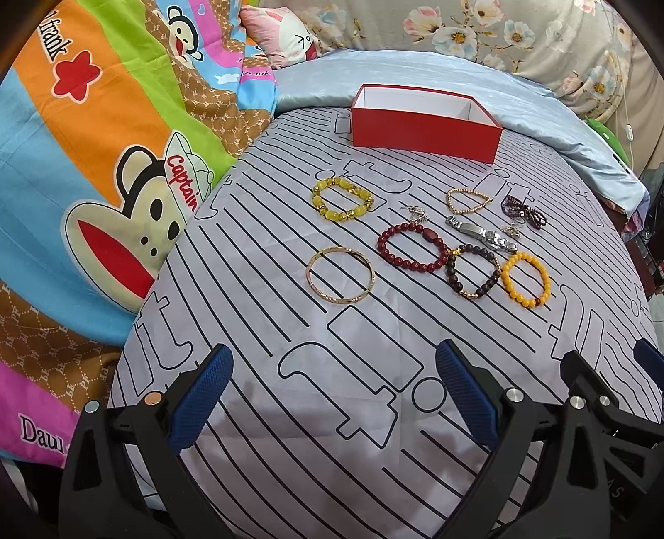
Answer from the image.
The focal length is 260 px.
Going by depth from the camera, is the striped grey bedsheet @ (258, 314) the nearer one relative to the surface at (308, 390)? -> No.
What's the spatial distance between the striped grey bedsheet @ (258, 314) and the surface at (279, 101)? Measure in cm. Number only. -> 49.8
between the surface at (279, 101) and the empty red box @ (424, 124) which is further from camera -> surface at (279, 101)
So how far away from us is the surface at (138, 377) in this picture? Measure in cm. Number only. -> 16.6
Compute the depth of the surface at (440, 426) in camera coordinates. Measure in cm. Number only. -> 13.8
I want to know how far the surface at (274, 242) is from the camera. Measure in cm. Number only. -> 25.1
